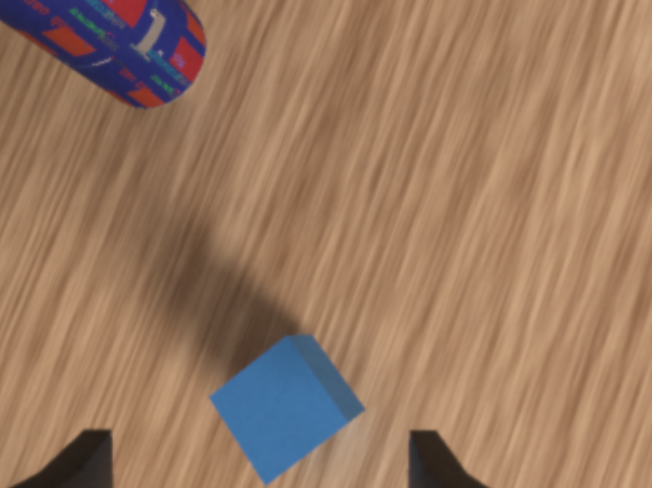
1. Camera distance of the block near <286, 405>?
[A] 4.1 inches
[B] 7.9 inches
B
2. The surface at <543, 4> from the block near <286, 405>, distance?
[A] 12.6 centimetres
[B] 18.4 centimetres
B
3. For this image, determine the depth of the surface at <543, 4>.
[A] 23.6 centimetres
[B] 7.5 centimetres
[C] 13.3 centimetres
A
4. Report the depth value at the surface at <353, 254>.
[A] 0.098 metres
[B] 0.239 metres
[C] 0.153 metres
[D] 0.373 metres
B
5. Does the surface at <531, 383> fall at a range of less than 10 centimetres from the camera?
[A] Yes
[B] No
B
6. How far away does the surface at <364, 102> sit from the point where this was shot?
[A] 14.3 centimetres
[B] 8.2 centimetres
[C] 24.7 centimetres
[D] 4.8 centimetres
C
